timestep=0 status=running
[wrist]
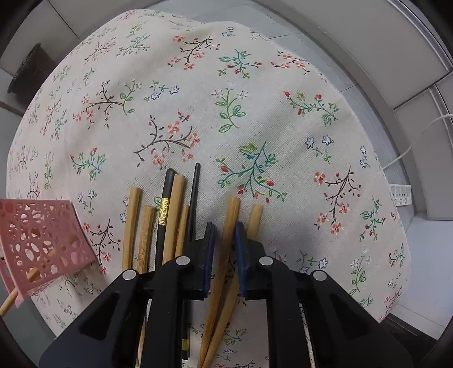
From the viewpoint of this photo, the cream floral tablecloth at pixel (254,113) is 0.13 m away.
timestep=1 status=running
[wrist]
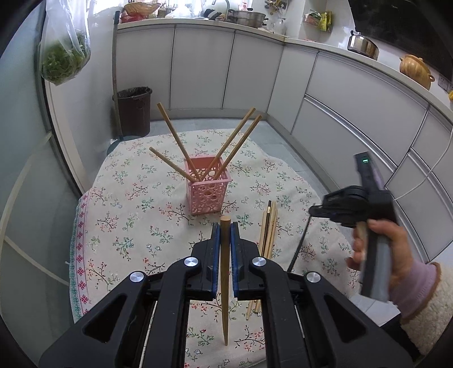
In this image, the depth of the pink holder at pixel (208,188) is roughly 0.31 m.
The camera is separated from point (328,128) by 0.82 m.
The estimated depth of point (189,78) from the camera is 1.03 m.
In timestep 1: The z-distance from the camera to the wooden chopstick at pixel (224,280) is 0.14 m.
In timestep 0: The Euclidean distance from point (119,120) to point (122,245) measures 0.11 m.
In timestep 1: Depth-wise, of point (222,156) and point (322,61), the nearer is point (222,156).
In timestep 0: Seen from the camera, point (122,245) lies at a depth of 0.12 m.
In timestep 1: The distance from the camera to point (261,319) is 0.23 m.
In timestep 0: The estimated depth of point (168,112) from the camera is 0.13 m.
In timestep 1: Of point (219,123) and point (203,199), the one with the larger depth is point (219,123).
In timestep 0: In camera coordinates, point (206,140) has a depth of 0.13 m.
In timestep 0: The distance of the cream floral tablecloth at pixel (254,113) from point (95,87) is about 0.17 m.
